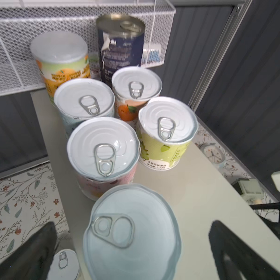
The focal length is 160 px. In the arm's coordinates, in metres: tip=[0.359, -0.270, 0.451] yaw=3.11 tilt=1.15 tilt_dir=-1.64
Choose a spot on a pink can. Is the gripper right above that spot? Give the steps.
Pink can: pixel (102, 154)
Spot straight below the gripper: (127, 240)
Gap right in the picture: about -0.026 m
Gap up in the picture: about 0.069 m
Picture right, in the arm's axes = (cos(yaw), sin(yaw)) = (cos(3.11), sin(3.11)) = (-1.000, 0.032)
Picture up, in the arm's axes = (-sin(yaw), cos(yaw)) = (-0.032, -1.000)
Move = gap right * picture right + gap up * picture up = -0.026 * (-1.000, 0.032) + 0.069 * (-0.032, -1.000) = (0.024, -0.070) m
Target = tip + move = (0.359, -0.270) + (0.024, -0.070) = (0.383, -0.340) m
Distance to move = sqrt(0.024^2 + (-0.070)^2) = 0.074 m
Lined up (within 0.02 m)? 0.074 >= 0.02, so no
